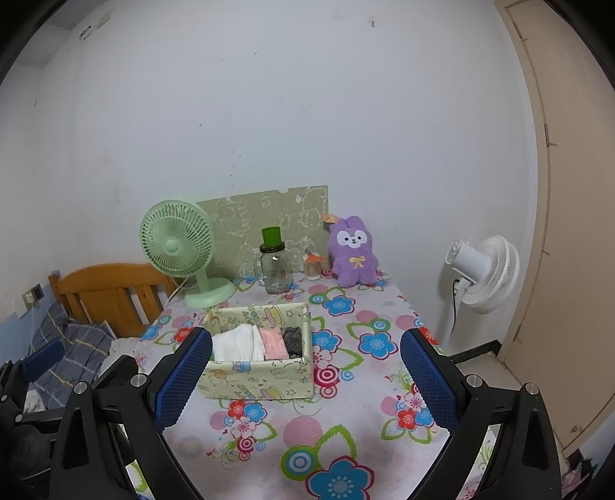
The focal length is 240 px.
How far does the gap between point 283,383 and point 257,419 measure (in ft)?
0.26

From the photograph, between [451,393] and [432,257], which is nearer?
[451,393]

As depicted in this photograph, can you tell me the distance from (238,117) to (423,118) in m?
0.61

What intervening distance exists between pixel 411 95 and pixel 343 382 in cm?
85.9

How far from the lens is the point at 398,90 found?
1.931 feet

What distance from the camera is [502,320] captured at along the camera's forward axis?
987mm

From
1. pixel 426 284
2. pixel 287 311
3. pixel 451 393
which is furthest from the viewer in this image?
pixel 426 284

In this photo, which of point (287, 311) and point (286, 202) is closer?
point (287, 311)

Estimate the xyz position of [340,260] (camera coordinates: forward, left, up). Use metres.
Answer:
(0.672, -0.100, 0.008)

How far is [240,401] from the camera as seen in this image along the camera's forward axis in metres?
0.34

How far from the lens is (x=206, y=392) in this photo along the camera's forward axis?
326mm

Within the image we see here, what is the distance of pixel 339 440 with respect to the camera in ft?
0.85

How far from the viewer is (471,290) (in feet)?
2.21

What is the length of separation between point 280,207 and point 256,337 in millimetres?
469

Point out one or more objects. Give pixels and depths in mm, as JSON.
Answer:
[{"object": "pink cloth", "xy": [274, 343], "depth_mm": 387}, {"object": "white fan", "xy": [484, 273], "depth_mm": 626}, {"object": "flowery cloth", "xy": [346, 431], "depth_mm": 273}]

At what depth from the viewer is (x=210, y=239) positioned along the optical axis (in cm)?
55.6

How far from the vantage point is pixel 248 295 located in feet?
2.24

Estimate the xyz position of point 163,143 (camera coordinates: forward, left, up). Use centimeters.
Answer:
(61.5, 47.5, 40.2)
